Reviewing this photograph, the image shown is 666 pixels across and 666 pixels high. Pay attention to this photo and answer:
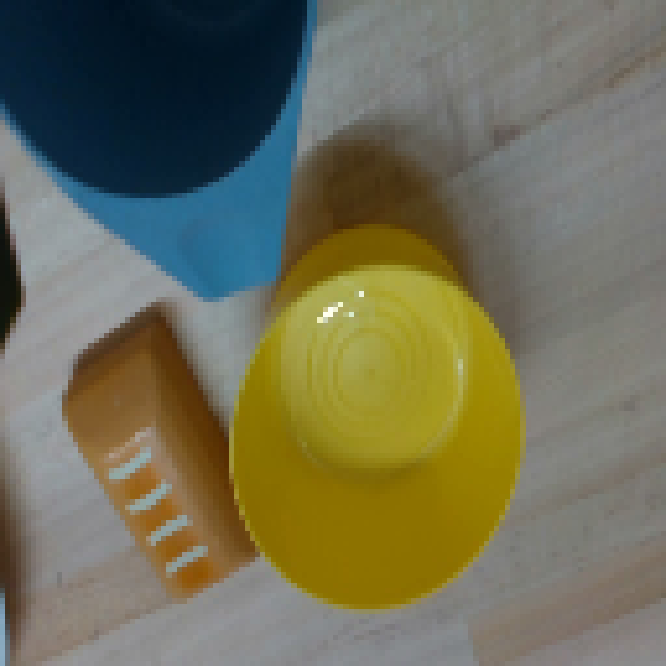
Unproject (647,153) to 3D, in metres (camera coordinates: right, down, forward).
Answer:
(0.119, -0.051, 0.246)

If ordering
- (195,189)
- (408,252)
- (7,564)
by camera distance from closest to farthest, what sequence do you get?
(195,189) → (408,252) → (7,564)

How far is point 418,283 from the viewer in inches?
10.16

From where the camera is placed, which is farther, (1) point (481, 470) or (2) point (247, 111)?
(1) point (481, 470)

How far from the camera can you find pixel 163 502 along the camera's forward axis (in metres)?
0.264

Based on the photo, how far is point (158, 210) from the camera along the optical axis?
0.490 ft

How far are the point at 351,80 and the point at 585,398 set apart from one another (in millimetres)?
147

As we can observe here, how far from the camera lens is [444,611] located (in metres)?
0.328

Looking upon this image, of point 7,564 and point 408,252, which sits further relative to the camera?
point 7,564

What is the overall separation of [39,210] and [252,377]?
9.4 centimetres

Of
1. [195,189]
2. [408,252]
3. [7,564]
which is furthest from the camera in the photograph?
[7,564]

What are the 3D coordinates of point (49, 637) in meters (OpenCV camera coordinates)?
(-0.143, 0.115, 0.326)

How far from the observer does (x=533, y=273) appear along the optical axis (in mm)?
262

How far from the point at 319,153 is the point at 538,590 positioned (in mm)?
202

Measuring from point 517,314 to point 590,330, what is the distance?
32mm

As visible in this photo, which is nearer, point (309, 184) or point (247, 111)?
point (247, 111)

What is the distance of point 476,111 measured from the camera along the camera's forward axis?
0.238m

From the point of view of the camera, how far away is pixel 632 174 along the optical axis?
249mm

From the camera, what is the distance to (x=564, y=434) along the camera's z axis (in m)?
0.292

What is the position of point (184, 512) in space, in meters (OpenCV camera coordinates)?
(-0.062, 0.056, 0.266)

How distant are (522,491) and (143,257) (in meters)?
0.189

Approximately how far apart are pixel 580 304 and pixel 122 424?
0.618 ft

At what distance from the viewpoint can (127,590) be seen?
316 millimetres
